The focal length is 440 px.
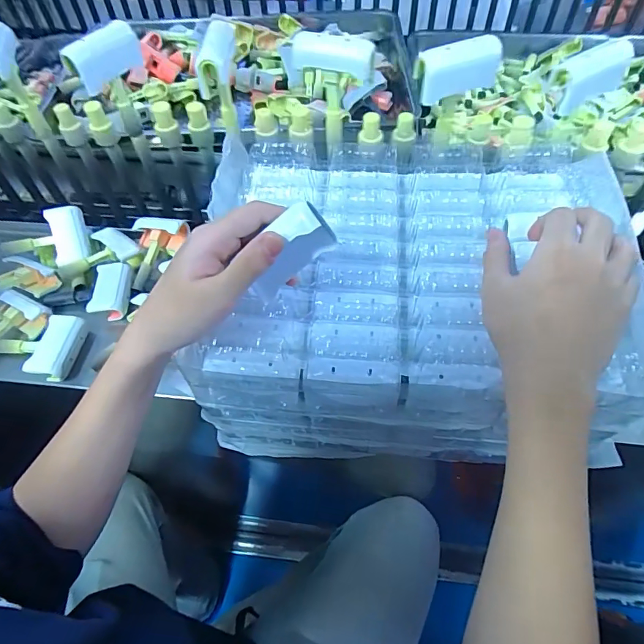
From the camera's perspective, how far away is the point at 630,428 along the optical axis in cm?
33.4

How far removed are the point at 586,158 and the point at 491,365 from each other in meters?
0.253

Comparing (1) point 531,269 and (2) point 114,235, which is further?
(2) point 114,235

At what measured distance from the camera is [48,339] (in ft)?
1.654

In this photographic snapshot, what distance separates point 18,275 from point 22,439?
212mm

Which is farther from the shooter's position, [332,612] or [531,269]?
[332,612]

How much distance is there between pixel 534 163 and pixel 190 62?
575 mm

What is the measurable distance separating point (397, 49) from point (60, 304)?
71.9cm

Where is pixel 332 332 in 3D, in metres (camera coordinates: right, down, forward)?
(0.009, 0.009, 0.360)

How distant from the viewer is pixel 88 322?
53.3cm

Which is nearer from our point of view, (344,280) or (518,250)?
(518,250)

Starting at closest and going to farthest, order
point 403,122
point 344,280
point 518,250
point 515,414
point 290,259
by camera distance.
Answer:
point 515,414 < point 290,259 < point 518,250 < point 344,280 < point 403,122

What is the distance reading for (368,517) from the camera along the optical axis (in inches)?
26.17

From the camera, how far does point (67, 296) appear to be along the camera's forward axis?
0.546 m

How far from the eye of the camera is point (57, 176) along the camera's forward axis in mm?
602

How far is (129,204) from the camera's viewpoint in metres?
0.629

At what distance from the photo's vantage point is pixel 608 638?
786 millimetres

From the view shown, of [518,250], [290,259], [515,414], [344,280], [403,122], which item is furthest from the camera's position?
[403,122]

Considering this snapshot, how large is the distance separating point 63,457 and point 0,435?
0.303 meters

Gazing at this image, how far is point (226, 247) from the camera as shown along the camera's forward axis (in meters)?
0.305

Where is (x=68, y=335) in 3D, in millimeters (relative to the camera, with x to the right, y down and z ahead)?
(-285, 15, 499)

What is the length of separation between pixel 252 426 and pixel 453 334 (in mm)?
210

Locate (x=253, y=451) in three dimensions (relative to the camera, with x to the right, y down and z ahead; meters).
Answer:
(-0.070, 0.133, 0.458)
